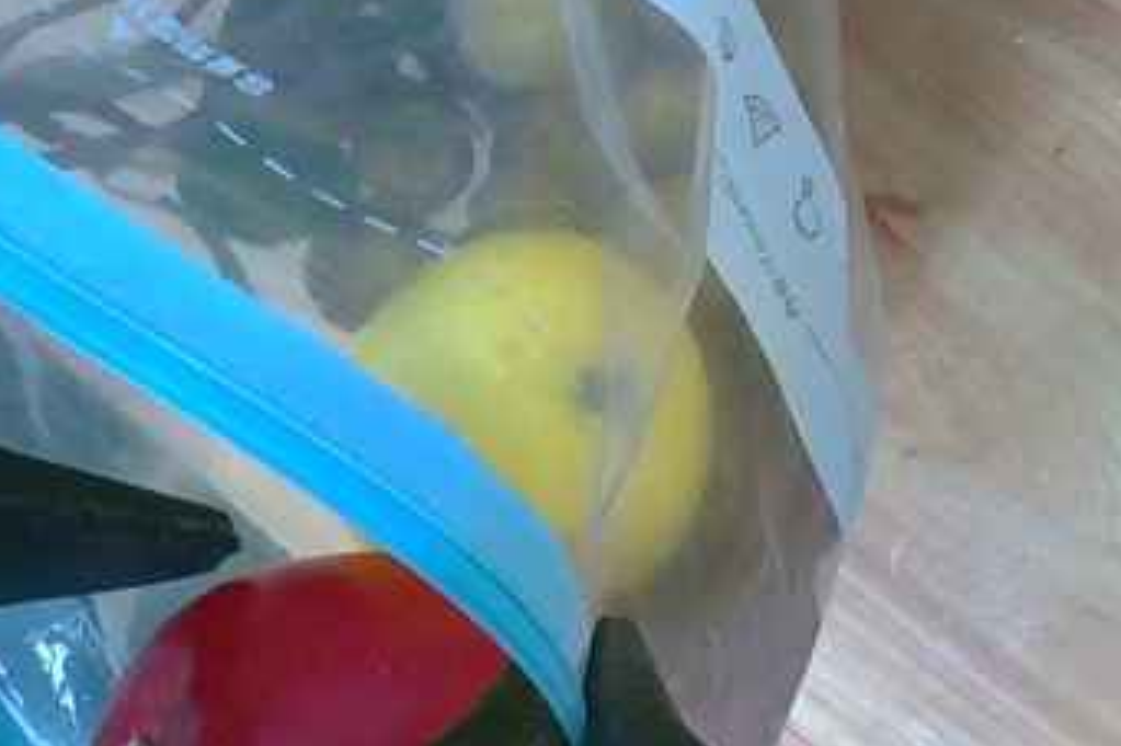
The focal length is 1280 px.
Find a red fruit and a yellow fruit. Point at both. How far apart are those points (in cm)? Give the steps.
Red fruit: pixel (300, 678), depth ~ 16.6 cm
Yellow fruit: pixel (534, 340), depth ~ 19.2 cm
Difference in the image plane ~ 5.5 cm
Depth difference = 19.2 - 16.6 = 2.6 cm
Straight-line distance = sqrt(difference in the image plane**2 + depth difference**2) = sqrt(5.5**2 + 2.6**2) = 6.1 cm
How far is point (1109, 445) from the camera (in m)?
0.329
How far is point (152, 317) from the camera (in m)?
0.108
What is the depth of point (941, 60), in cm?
31.8
